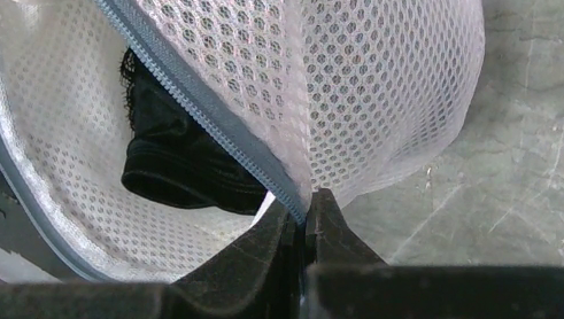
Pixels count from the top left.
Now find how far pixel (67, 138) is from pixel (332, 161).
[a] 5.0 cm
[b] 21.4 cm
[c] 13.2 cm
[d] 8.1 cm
c
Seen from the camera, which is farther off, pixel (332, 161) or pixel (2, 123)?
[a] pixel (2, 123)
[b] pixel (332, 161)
a
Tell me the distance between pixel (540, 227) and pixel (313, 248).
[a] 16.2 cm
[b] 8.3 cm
a
